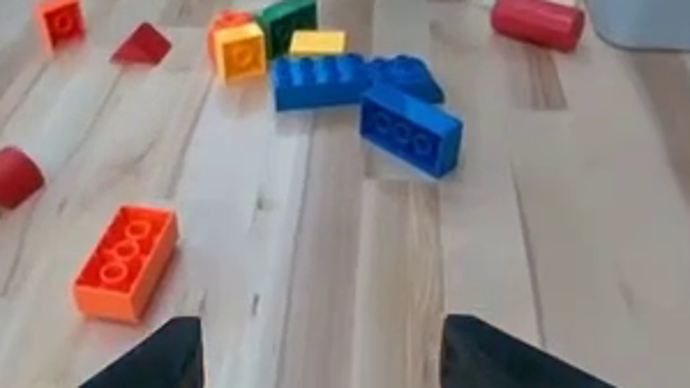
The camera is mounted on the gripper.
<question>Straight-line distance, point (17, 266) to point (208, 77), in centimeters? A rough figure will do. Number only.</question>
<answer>21</answer>
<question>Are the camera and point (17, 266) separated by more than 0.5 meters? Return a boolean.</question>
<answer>False</answer>
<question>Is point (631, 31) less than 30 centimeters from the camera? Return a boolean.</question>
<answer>False</answer>
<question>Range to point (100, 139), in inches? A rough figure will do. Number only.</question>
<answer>19</answer>
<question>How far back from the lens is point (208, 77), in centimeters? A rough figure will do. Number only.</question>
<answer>54</answer>
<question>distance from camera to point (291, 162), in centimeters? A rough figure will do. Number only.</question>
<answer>46</answer>
